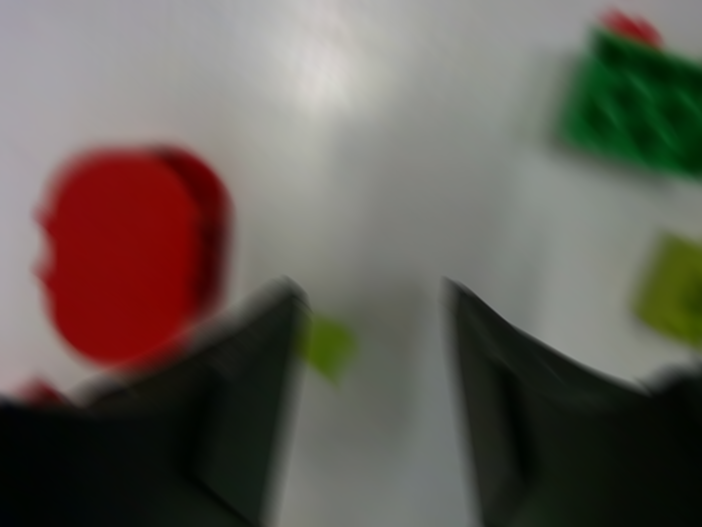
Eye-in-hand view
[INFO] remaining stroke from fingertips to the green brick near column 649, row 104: 3.8 centimetres
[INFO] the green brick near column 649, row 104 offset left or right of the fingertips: right 8.1 centimetres
